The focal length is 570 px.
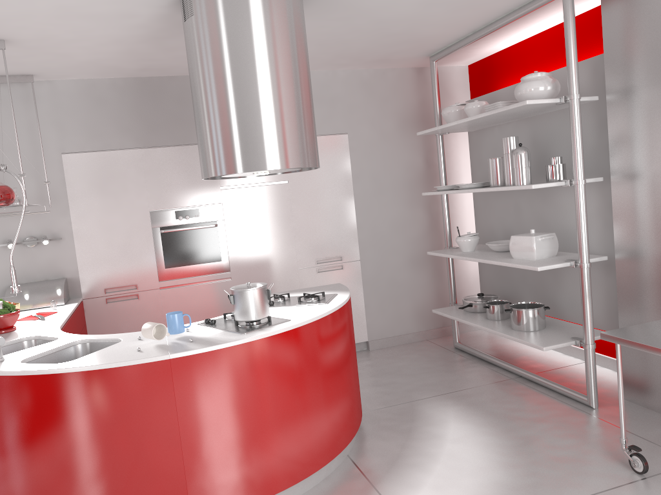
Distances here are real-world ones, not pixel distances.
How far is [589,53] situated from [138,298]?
393 centimetres

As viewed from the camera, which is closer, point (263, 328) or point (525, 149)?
point (263, 328)

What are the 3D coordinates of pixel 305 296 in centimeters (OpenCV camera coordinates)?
(-16, 30, 350)

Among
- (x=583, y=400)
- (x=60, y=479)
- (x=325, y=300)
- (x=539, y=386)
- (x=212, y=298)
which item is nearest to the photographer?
(x=60, y=479)

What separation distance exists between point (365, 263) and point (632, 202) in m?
2.46

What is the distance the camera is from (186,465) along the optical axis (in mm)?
2550

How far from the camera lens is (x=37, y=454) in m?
2.51

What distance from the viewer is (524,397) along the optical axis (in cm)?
387

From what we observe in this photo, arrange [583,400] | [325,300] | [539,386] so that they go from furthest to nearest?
[539,386] > [583,400] > [325,300]

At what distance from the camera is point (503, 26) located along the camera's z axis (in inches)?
157

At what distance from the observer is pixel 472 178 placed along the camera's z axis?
16.9 ft

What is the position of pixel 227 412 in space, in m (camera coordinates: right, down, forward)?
(-0.47, 0.75, 2.61)

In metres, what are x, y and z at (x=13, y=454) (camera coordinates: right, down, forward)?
(-1.41, 0.92, 2.55)

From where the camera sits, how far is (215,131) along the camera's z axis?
2.86m

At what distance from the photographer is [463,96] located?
555 centimetres

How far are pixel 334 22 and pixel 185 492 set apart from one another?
2.88 meters

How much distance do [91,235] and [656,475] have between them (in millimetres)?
4122

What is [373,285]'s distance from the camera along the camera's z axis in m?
5.37

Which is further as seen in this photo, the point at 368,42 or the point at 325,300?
the point at 368,42

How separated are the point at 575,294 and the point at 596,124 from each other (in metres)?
1.19

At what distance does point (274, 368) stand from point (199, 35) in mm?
1676

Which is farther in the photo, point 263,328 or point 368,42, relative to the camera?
point 368,42

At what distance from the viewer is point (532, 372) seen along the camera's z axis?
4.16m
